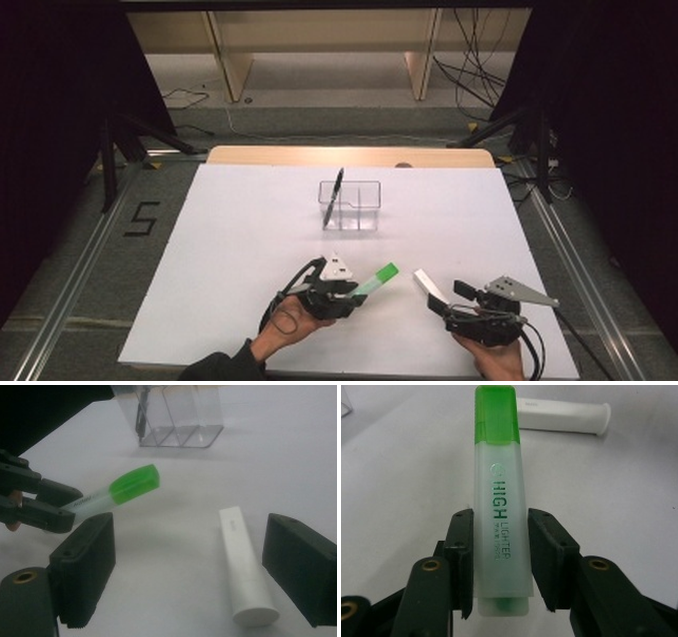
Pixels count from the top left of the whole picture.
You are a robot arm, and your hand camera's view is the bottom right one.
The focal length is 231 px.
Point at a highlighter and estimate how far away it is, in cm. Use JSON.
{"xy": [500, 516], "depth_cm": 8.6}
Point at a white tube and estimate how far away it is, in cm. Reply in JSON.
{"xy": [565, 417], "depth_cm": 19.6}
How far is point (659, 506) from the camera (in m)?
0.183
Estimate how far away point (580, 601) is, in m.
0.067
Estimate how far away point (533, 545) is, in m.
0.088
